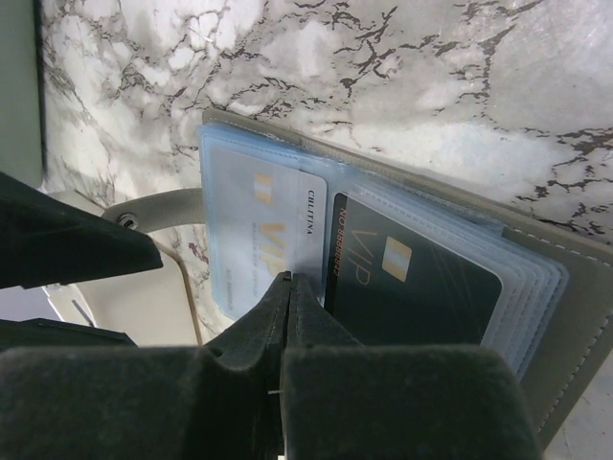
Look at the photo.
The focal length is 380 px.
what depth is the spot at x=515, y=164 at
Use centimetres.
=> Roughly 8.8 centimetres from the viewpoint.
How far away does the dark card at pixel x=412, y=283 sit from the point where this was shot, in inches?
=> Somewhere near 3.9 inches.
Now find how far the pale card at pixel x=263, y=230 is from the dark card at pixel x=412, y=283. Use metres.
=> Estimated: 0.069 metres.
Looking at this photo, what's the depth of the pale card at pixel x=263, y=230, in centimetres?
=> The camera is 15.0 centimetres from the pale card at pixel x=263, y=230.
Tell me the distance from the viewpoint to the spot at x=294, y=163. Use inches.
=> It's about 5.0 inches away.
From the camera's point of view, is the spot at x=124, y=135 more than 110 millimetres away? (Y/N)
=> Y
